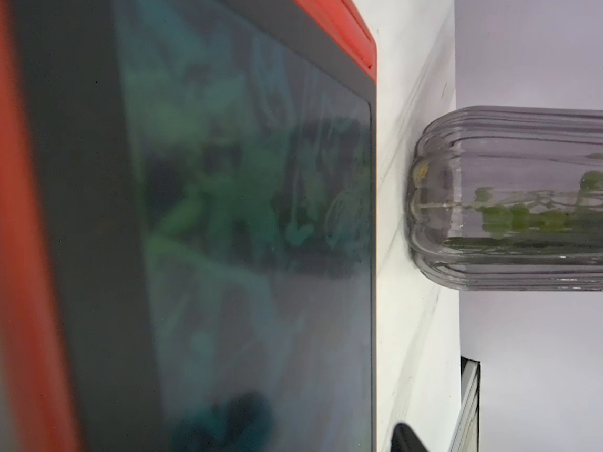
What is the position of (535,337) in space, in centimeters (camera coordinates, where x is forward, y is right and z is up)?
(37.6, 25.8, -11.6)

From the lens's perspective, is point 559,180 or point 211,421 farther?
point 559,180

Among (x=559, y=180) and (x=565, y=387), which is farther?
(x=565, y=387)

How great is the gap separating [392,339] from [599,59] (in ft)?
0.826

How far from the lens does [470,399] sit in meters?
0.417

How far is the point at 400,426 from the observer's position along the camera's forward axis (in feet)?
0.293

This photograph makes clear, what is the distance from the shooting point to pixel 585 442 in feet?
1.273

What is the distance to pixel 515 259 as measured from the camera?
19.3 centimetres

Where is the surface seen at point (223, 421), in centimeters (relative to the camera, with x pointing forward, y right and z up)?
(7.6, -1.7, -4.0)

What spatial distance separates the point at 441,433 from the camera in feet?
1.025

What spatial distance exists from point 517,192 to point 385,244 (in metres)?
0.079

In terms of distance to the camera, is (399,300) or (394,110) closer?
(394,110)

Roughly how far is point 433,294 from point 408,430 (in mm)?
185

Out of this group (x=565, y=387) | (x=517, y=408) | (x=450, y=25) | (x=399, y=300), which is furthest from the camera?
(x=517, y=408)

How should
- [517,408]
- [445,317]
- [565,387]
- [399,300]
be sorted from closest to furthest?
1. [399,300]
2. [445,317]
3. [565,387]
4. [517,408]

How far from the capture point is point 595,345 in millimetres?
344

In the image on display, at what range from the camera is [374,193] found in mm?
159

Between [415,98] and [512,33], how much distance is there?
15.0 centimetres

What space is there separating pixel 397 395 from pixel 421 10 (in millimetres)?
207

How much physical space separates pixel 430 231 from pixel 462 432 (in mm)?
300

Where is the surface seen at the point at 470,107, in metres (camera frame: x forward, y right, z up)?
(0.197, 0.095, 0.062)

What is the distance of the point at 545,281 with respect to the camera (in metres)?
0.188

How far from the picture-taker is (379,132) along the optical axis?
164 millimetres
